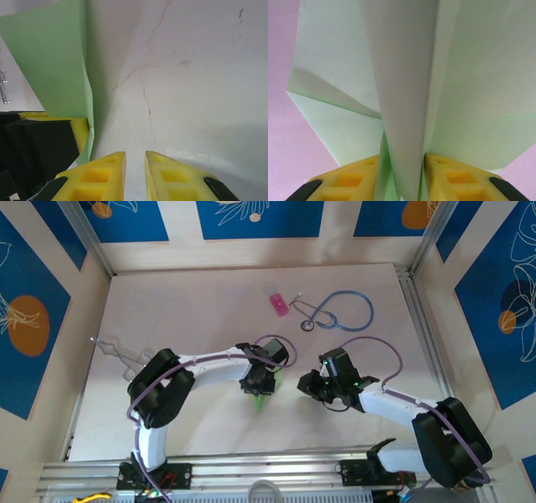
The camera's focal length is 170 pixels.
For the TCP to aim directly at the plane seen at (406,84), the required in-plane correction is 0.0 in to the right and 1.7 in up.
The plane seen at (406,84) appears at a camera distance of 3.2 in.
